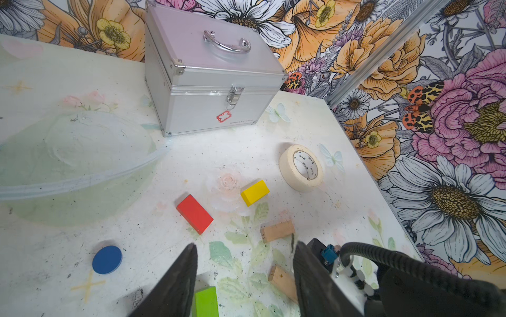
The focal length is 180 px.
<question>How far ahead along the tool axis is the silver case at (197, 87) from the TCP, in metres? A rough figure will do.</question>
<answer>around 0.25 metres</answer>
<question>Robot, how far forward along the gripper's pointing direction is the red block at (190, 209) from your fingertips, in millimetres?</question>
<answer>around 172 millimetres</answer>
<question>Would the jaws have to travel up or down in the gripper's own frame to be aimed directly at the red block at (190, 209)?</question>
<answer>down</answer>
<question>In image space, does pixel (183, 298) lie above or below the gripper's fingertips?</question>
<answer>below</answer>
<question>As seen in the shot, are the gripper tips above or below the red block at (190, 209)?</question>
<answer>below</answer>
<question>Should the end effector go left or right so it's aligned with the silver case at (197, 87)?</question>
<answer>left</answer>
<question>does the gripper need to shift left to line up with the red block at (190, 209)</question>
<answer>yes</answer>
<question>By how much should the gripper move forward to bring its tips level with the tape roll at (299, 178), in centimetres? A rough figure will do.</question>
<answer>around 29 centimetres</answer>
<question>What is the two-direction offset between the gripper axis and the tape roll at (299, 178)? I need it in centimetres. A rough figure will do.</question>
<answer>13 centimetres right, 16 centimetres down</answer>
